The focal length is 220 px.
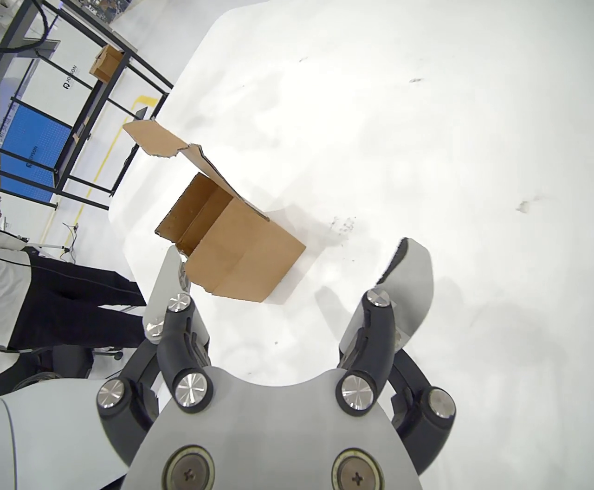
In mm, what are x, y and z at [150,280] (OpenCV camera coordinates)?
(-234, 69, 401)

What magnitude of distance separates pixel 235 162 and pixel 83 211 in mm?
3346

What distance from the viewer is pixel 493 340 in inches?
5.65

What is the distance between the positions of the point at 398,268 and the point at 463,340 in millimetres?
128

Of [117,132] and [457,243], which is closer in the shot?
[457,243]

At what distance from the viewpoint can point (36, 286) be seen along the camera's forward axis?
680 mm

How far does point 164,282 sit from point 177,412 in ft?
0.19

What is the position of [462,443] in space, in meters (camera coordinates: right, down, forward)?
(0.128, 0.140, 0.138)

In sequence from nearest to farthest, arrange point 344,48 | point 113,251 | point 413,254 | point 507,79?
point 413,254, point 507,79, point 344,48, point 113,251

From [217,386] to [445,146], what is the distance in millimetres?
243

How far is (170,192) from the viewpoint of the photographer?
0.43 metres

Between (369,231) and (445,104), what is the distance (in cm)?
14.2

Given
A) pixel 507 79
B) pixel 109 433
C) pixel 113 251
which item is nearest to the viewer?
pixel 109 433

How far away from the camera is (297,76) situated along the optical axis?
315 millimetres

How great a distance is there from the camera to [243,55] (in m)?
0.41

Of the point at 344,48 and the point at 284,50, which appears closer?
the point at 344,48

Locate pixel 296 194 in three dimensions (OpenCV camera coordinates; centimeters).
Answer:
(1.7, -5.6, 26.8)

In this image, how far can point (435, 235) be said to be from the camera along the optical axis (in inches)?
7.03

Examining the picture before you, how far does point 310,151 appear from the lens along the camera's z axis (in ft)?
0.89

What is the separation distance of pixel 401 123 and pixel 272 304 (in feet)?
0.77

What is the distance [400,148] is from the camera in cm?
21.1

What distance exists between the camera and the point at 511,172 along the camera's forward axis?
157 millimetres

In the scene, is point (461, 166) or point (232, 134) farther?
point (232, 134)
